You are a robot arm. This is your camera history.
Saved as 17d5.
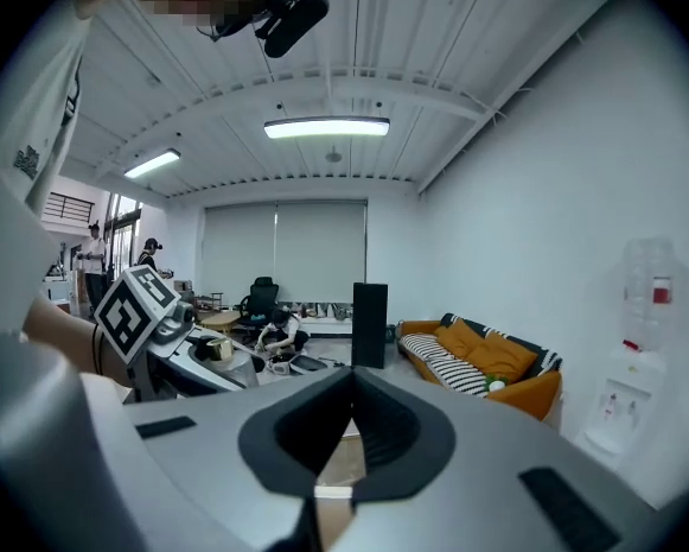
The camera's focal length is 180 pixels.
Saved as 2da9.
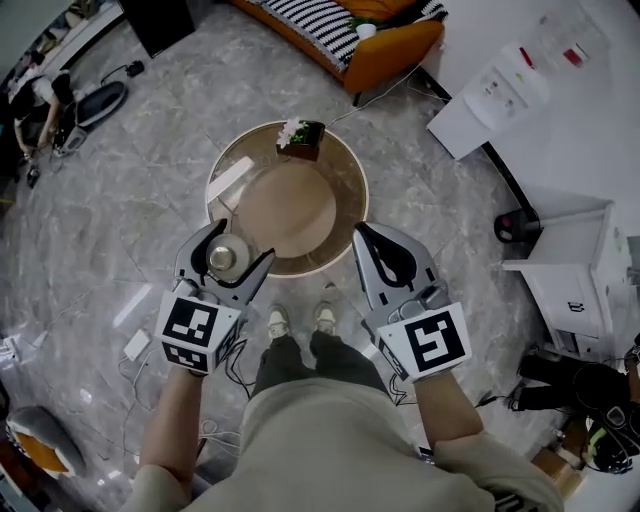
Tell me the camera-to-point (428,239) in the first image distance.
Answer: 10.2 ft
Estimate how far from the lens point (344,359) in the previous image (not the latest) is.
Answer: 8.1 ft
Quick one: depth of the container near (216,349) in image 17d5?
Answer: 0.6 ft
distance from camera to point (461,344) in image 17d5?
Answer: 5.1 ft
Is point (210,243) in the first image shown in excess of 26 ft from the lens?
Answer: no
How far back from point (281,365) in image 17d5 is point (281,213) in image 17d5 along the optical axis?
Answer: 5.1 ft
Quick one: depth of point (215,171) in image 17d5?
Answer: 8.7 ft
